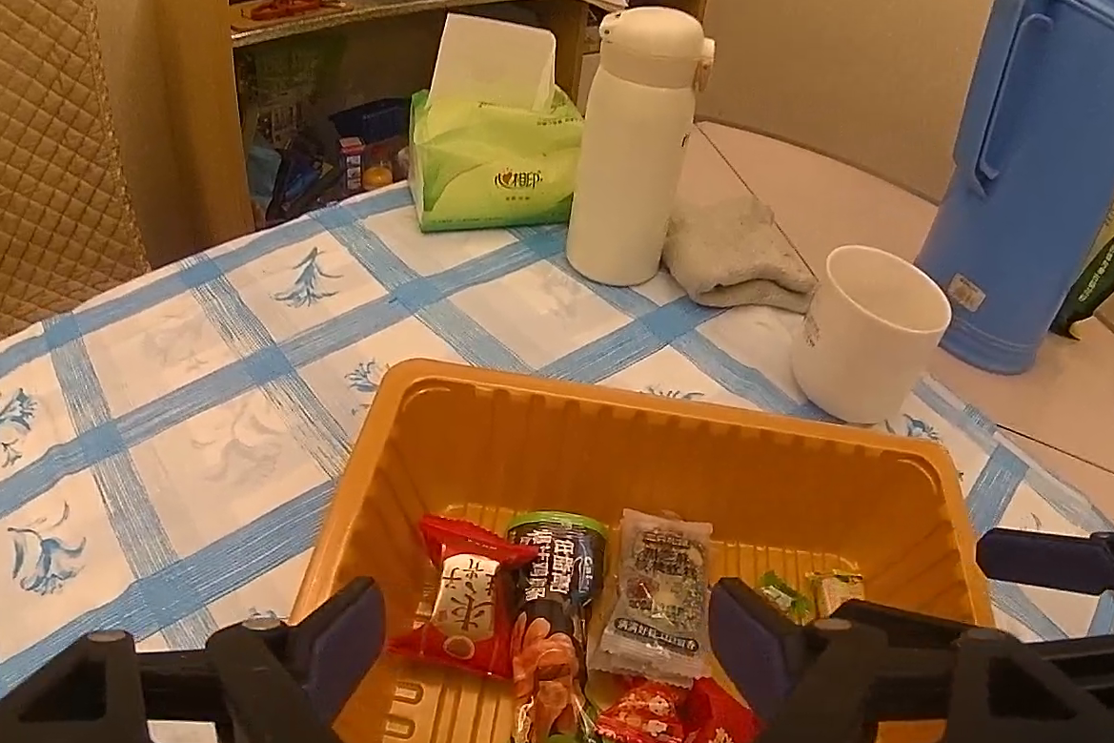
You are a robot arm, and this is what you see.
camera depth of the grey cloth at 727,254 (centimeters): 48
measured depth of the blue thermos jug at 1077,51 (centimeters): 32
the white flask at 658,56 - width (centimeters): 6
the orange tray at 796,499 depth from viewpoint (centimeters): 33
